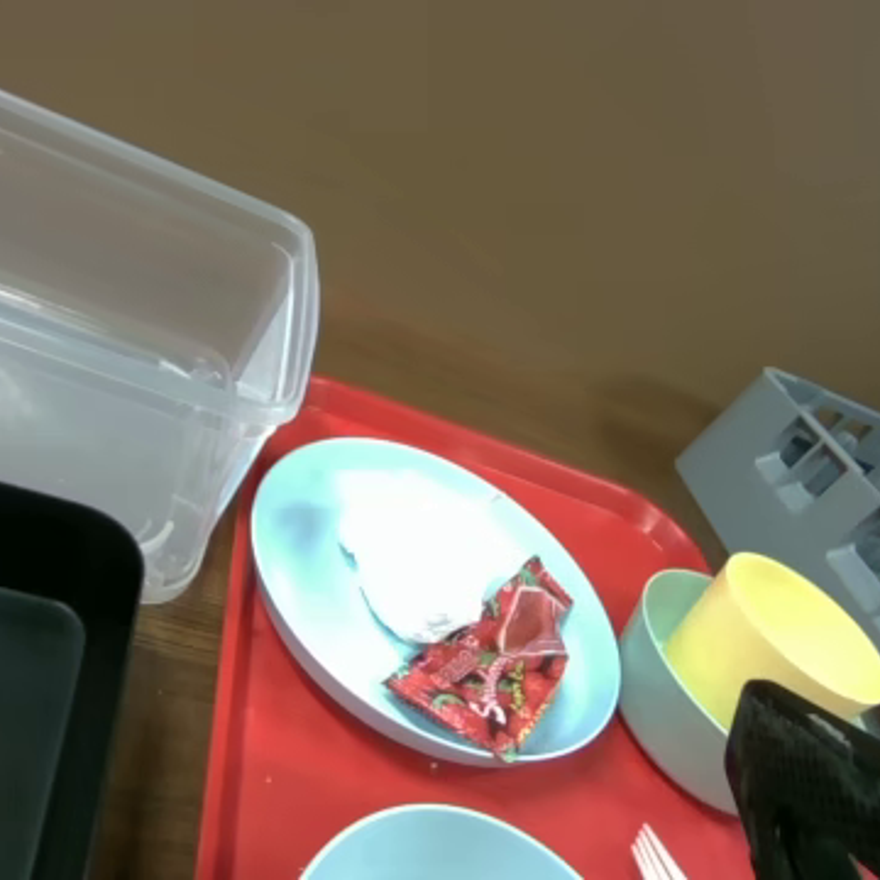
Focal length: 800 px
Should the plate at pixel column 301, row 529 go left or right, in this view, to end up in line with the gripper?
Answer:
Right.
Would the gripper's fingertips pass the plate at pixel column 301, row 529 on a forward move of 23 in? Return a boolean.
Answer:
True
